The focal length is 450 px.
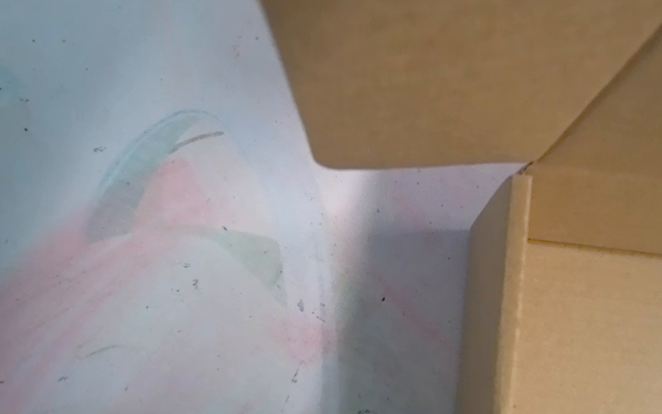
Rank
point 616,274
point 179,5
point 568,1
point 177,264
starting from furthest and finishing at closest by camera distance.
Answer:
1. point 179,5
2. point 177,264
3. point 616,274
4. point 568,1

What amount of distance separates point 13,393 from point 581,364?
0.187m

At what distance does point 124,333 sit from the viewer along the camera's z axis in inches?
6.31

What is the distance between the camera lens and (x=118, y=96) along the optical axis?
182 mm

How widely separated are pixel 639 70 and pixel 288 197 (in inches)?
4.71

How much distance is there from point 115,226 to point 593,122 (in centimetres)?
15.2

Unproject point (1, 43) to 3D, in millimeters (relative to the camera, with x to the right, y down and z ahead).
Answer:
(-111, -50, 192)

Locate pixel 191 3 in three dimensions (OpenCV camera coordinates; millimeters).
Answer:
(-47, -66, 189)

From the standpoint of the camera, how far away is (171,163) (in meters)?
0.174

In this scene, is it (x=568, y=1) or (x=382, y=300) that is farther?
(x=382, y=300)

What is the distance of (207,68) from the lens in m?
0.181

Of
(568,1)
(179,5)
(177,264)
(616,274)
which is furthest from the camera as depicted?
(179,5)

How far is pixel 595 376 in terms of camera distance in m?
0.132

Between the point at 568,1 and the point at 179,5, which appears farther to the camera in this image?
the point at 179,5

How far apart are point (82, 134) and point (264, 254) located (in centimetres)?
7.4

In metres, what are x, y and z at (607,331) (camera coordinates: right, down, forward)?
(0.093, 0.039, 0.135)

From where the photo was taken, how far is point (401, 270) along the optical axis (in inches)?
6.02

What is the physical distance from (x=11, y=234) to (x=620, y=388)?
211mm

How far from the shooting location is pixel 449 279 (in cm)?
14.9

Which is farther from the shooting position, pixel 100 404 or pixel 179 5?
pixel 179 5

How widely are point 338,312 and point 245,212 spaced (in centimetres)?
4.6

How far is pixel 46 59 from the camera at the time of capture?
18.9 centimetres

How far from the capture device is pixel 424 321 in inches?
5.79
